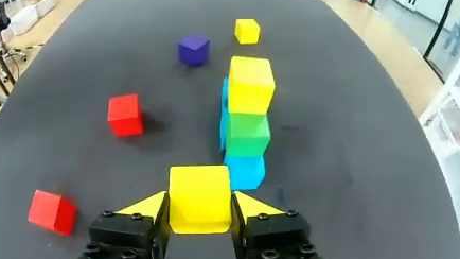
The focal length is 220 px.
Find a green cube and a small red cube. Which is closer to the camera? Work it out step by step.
Green cube: at (247, 128), depth ≈ 16.3 cm
Small red cube: at (124, 116), depth ≈ 20.5 cm
Compare the depths: 16.3 < 20.5
Closer: green cube
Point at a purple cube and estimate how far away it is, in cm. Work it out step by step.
Pixel: (193, 47)
Edges: (178, 50), (208, 50)
Apparent size = 208 - 178 = 30 px
True size ≈ 4.0 cm
Depth = focal length × true size / apparent size = 220 × 4.0 / 30 = 29.3 cm
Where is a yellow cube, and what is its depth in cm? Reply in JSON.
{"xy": [199, 194], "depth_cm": 10.3}
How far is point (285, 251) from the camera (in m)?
0.061
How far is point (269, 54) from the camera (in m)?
0.331
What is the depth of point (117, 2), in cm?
46.0
